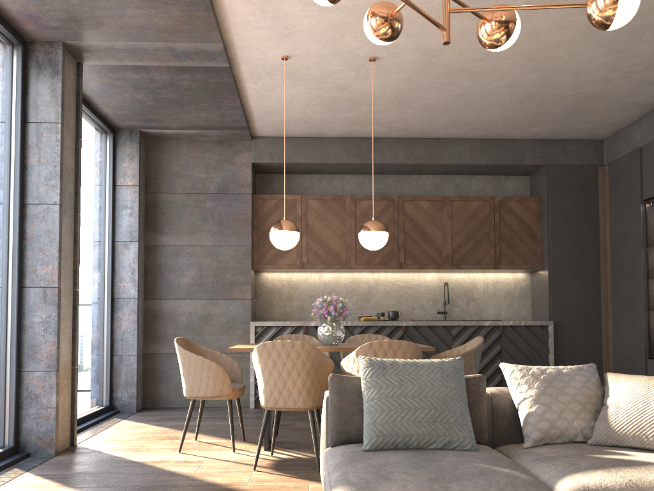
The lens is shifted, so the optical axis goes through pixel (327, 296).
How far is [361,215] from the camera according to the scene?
6567 mm

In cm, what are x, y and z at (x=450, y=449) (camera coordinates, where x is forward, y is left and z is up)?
(251, -55, -68)

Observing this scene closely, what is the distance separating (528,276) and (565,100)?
7.42ft

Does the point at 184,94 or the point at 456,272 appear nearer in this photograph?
the point at 184,94

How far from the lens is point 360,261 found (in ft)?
21.5

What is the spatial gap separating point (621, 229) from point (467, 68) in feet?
9.16

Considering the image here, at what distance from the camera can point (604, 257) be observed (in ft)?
21.3

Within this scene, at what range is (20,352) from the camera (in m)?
4.02

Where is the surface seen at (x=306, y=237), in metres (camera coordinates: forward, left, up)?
(6.53, 0.24, 0.69)

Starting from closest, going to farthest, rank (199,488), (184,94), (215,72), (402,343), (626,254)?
(199,488) < (402,343) < (215,72) < (184,94) < (626,254)

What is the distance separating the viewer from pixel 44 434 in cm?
401

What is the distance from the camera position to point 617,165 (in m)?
6.25

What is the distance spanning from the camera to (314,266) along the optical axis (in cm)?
652

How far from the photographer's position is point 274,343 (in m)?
3.56

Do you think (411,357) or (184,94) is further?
(184,94)

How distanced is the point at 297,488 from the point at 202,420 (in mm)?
2471

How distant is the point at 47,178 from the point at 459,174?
468cm

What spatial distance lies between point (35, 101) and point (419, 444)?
3641 millimetres

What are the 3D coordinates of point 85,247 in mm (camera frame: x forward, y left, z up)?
(5327, 2277, 467)

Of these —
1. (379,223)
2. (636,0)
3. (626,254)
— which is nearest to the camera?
(636,0)

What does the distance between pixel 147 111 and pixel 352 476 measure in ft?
15.0

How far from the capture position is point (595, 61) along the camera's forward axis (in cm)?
458
